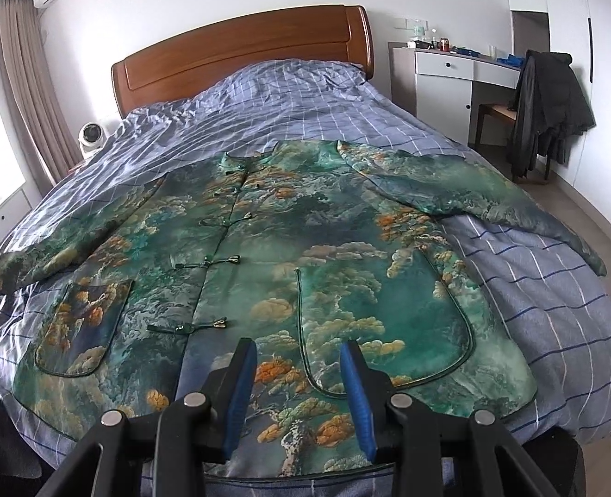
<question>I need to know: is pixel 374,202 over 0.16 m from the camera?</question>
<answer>Yes</answer>
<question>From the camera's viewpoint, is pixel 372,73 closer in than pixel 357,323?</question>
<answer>No</answer>
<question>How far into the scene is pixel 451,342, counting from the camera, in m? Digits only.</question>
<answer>0.19</answer>
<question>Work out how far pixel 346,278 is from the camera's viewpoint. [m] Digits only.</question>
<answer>0.26</answer>
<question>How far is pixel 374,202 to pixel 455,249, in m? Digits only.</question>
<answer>0.13</answer>
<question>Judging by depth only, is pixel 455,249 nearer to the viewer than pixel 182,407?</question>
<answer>No</answer>
